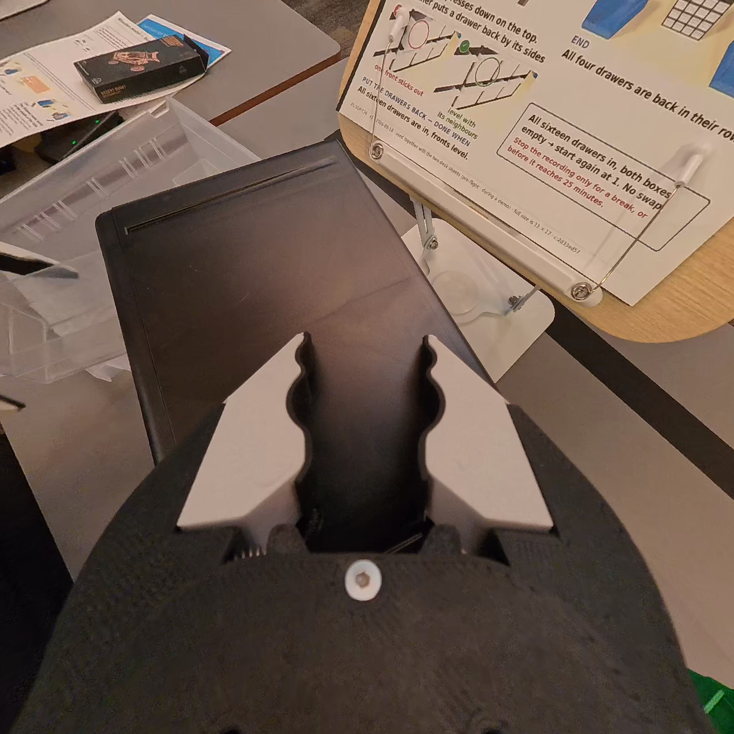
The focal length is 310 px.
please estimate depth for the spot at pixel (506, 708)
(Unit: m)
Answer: 0.038 m
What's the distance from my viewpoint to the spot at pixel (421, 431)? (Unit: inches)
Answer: 5.5 in
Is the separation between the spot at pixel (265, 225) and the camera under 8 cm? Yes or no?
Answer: No
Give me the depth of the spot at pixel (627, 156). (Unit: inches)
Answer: 7.6 in
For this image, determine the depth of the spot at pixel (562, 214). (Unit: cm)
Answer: 21.4 cm
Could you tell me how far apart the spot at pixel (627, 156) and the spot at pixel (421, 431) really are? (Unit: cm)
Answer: 21.8 cm
